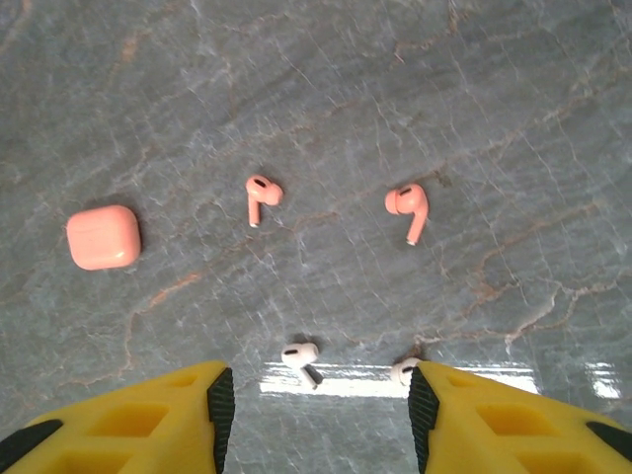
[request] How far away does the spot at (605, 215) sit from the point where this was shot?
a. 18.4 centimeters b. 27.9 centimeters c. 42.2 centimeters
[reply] a. 18.4 centimeters
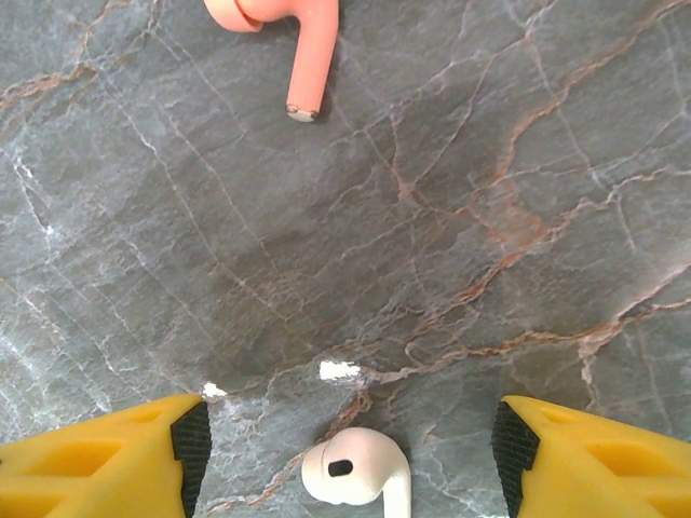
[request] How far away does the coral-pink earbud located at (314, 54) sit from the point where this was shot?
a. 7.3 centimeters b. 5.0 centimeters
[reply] a. 7.3 centimeters
